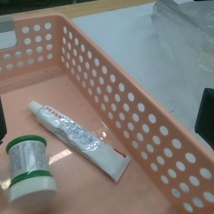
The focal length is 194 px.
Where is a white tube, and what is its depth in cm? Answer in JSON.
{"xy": [80, 138], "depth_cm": 21.6}
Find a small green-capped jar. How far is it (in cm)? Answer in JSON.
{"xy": [30, 171], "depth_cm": 16.0}
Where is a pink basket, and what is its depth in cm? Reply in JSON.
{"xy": [151, 119], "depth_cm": 17.9}
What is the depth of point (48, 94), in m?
0.268
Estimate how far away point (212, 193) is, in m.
0.150
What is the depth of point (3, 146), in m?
0.211
